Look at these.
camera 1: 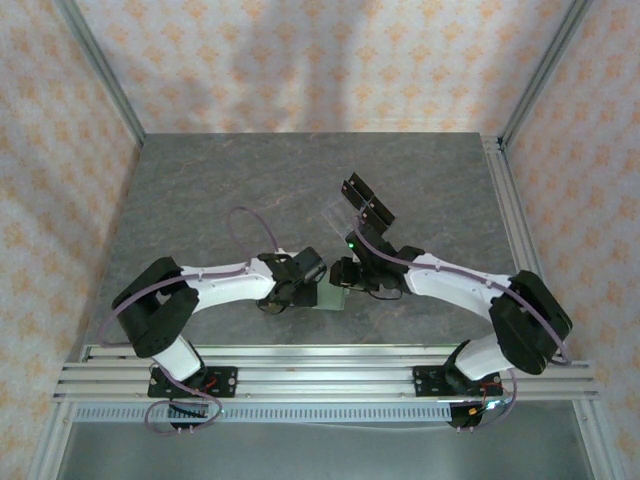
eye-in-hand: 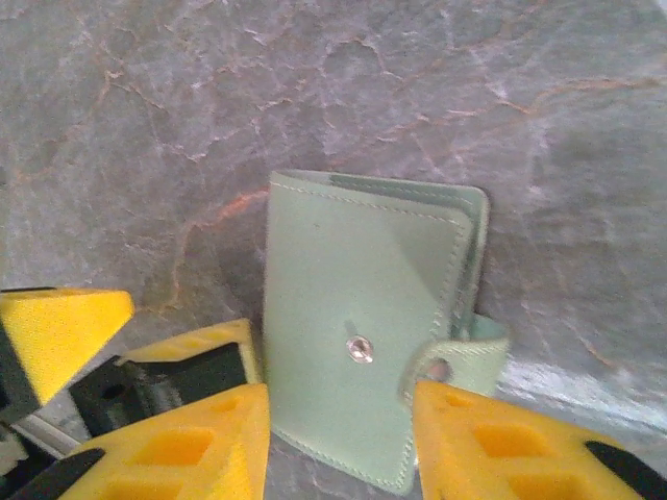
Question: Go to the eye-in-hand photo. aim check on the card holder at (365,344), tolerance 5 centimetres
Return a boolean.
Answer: True

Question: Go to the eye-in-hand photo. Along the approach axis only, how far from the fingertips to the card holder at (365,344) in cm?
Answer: 4.7 centimetres

